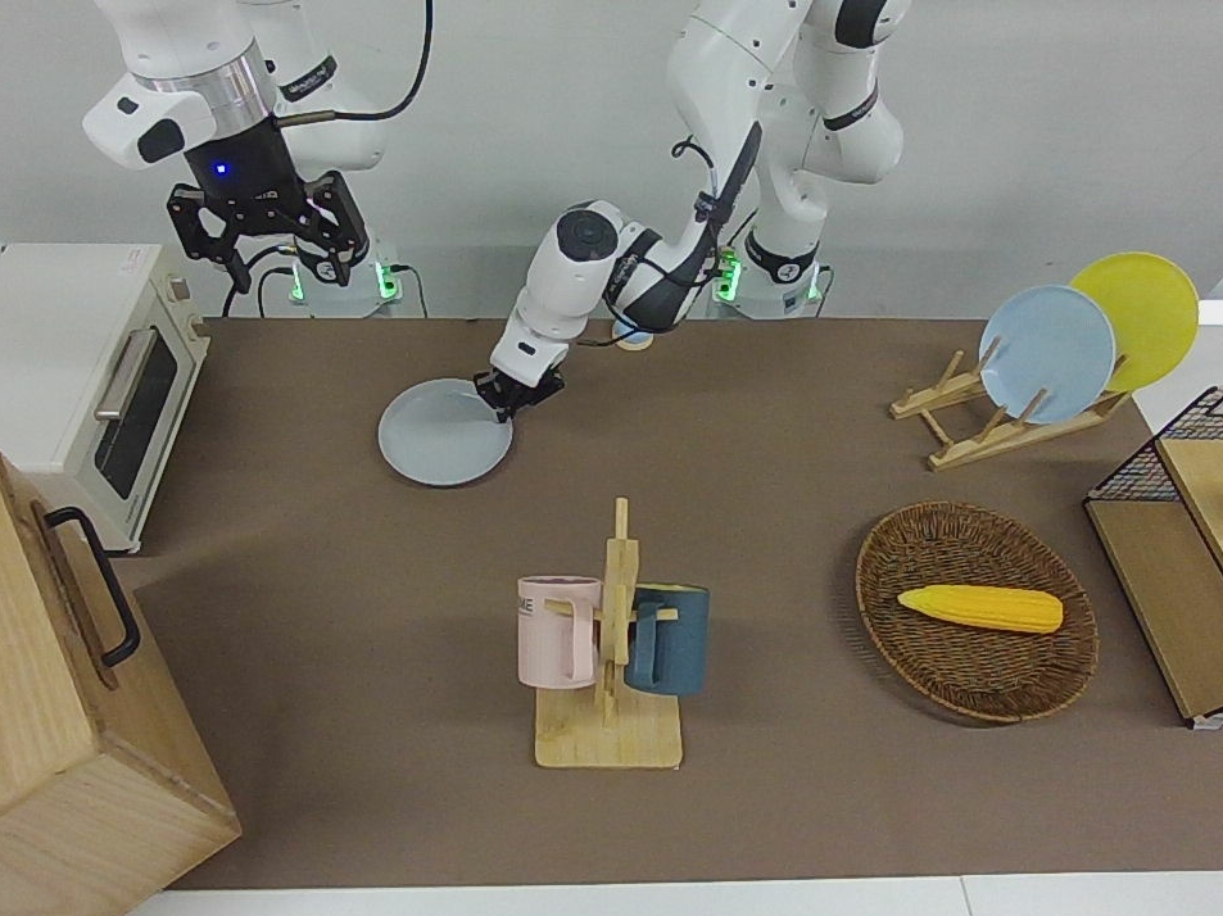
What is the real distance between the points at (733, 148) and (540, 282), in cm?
25.6
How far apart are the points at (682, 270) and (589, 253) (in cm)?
12.9
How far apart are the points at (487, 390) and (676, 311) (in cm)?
27.5
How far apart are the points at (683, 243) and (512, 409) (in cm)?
34.1
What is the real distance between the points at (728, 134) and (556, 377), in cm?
38.1
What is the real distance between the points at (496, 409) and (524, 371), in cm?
20.0
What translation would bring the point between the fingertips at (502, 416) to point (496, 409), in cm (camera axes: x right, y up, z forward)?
-0.7, 0.8, -2.2
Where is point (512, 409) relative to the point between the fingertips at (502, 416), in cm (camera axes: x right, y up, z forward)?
1.7, 0.7, -2.7
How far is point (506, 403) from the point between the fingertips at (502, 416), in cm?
5.7
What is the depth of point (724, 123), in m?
0.848
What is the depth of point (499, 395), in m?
1.086
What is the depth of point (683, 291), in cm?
91.4
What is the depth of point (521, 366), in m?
0.921
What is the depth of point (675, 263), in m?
0.910
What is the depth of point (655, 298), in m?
0.913
